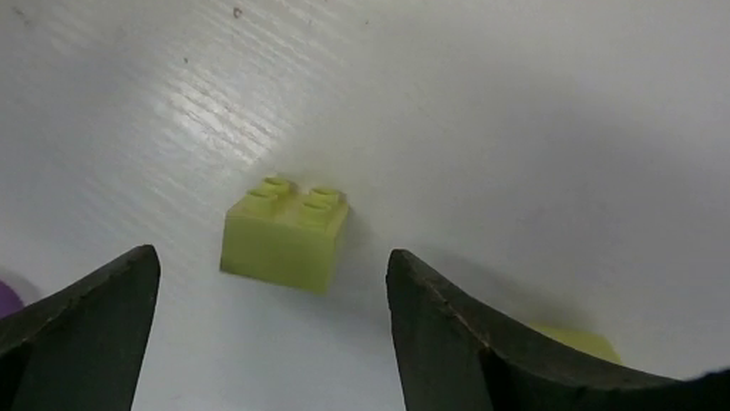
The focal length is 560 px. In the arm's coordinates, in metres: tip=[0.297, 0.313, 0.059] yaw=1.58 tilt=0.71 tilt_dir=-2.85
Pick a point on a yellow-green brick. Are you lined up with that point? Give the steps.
Yellow-green brick: at (283, 231)
Spot straight below the gripper: (278, 252)
Error right in the image ≈ 0.002 m
Error up in the image ≈ 0.007 m
Image right, in the arm's axes = (cos(yaw), sin(yaw)) = (cos(1.58), sin(1.58)) = (-0.009, 1.000)
Image up, in the arm's axes = (-sin(yaw), cos(yaw)) = (-1.000, -0.009)
Move = error right × image right + error up × image up = 0.002 × (-0.009, 1.000) + 0.007 × (-1.000, -0.009) = (-0.007, 0.002) m
Goal = tip + move = (0.297, 0.313) + (-0.007, 0.002) = (0.290, 0.315) m
Distance to move = √((-0.007)² + 0.002²) = 0.007 m
Lined up (within 0.02 m)? 0.007 < 0.02, so yes
